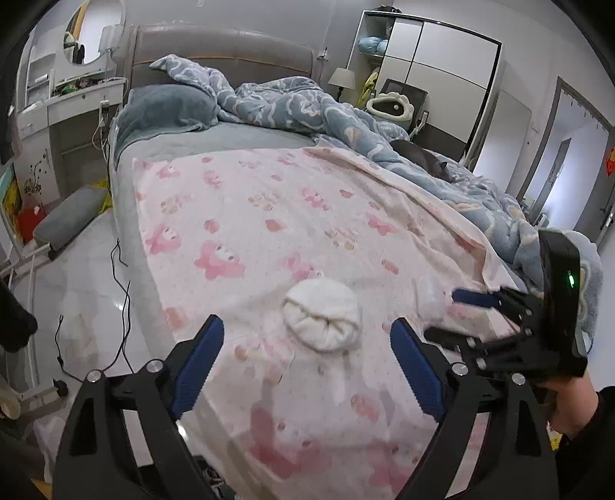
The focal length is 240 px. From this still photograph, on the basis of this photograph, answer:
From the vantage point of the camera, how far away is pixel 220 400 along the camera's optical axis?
0.505ft

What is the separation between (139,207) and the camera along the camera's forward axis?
0.310 m

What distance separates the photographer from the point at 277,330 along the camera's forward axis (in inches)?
8.21

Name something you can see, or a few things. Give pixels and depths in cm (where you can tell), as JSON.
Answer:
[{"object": "white crumpled wad", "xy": [323, 314], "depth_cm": 19.0}, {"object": "grey headboard", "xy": [215, 46]}, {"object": "rumpled blue duvet", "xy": [308, 108], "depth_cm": 73.9}, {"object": "pink flower-print blanket", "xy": [269, 215], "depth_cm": 34.2}]

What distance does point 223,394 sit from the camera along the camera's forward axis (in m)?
0.158

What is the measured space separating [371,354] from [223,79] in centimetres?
126.8

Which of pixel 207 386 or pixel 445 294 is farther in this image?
pixel 445 294

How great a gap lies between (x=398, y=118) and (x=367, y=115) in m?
1.018

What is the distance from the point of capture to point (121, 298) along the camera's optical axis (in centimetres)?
60.7

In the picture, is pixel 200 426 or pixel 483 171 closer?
pixel 200 426

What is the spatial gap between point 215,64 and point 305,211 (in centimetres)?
147.7

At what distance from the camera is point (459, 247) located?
1.141 feet

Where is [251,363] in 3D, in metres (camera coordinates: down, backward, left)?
(0.091, -0.180, 0.046)

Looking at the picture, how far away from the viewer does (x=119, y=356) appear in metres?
0.470

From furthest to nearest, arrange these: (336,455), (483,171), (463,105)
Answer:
(483,171)
(463,105)
(336,455)

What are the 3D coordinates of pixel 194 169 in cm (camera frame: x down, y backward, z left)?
(-17.1, -41.8, 22.4)

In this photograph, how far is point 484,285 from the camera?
1.025 feet

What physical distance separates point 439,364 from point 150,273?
0.930ft
